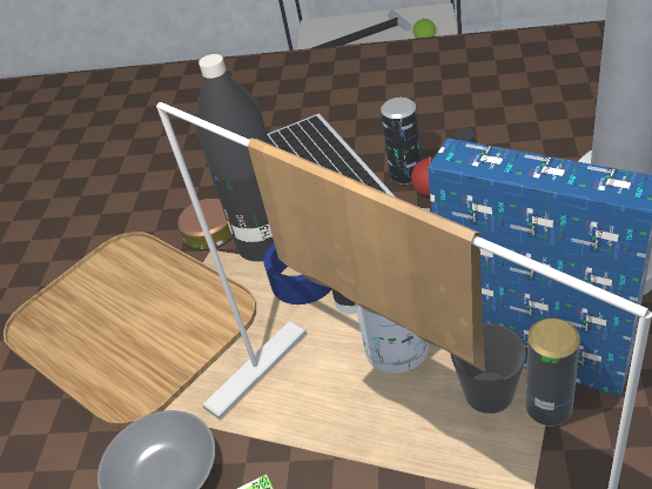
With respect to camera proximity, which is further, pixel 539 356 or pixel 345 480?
pixel 345 480

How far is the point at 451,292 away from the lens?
570 mm

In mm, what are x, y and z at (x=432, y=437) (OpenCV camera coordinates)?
(123, 222, 879)

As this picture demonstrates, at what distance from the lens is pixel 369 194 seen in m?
0.570

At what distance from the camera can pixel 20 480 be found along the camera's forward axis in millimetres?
936

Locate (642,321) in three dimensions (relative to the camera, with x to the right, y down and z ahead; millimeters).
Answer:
(192, 47, 458)

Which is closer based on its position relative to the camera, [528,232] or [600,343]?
[528,232]

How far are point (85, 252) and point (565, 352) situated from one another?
2.526 feet

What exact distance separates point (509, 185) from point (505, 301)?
172mm

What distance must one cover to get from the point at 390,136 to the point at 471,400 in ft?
1.453

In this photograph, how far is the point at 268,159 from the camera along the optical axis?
63.3 centimetres

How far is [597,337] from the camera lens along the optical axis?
0.826 m

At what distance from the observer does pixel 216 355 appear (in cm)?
101.3

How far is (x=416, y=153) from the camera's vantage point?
1.177 meters

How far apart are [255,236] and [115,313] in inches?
8.83

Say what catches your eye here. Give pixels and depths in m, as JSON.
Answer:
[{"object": "tray", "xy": [128, 327], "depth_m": 1.080}, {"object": "can", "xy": [214, 222], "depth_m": 1.163}, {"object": "cup", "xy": [498, 366], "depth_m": 0.914}]

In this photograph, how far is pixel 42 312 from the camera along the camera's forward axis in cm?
113.0

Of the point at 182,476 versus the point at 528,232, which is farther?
the point at 182,476
